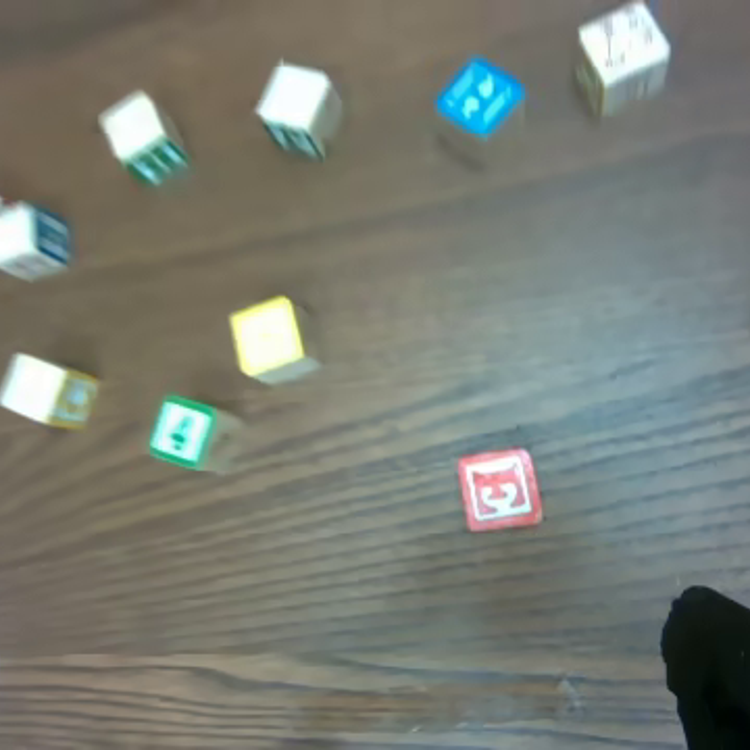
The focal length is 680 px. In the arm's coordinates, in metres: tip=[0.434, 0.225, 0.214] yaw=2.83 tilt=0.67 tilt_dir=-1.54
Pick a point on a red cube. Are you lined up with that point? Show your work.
Red cube: at (501, 490)
Going straight down, the gripper lands at: (473, 543)
Error right in the picture ≈ 0.014 m
Error up in the picture ≈ 0.022 m
Picture right, in the arm's axes = (cos(yaw), sin(yaw)) = (cos(2.83), sin(2.83)) = (-0.952, 0.307)
Picture up, in the arm's axes = (-sin(yaw), cos(yaw)) = (-0.307, -0.952)
Move = error right × picture right + error up × picture up = 0.014 × (-0.952, 0.307) + 0.022 × (-0.307, -0.952) = (-0.020, -0.017) m
Target = tip + move = (0.434, 0.225) + (-0.020, -0.017) = (0.414, 0.208) m
Length of the move = √((-0.020)² + (-0.017)²) = 0.026 m
Lined up (within 0.02 m)? 0.026 ≥ 0.02, so no
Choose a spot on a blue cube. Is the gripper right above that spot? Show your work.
Blue cube: at (478, 94)
Going straight down, the gripper lands at: (473, 543)
Error right in the picture ≈ 0.012 m
Error up in the picture ≈ 0.202 m
Picture right, in the arm's axes = (cos(yaw), sin(yaw)) = (cos(2.83), sin(2.83)) = (-0.952, 0.307)
Picture up, in the arm's axes = (-sin(yaw), cos(yaw)) = (-0.307, -0.952)
Move = error right × picture right + error up × picture up = 0.012 × (-0.952, 0.307) + 0.202 × (-0.307, -0.952) = (-0.073, -0.189) m
Target = tip + move = (0.434, 0.225) + (-0.073, -0.189) = (0.361, 0.036) m
Length of the move = √((-0.073)² + (-0.189)²) = 0.203 m
Lined up (within 0.02 m)? 0.203 ≥ 0.02, so no
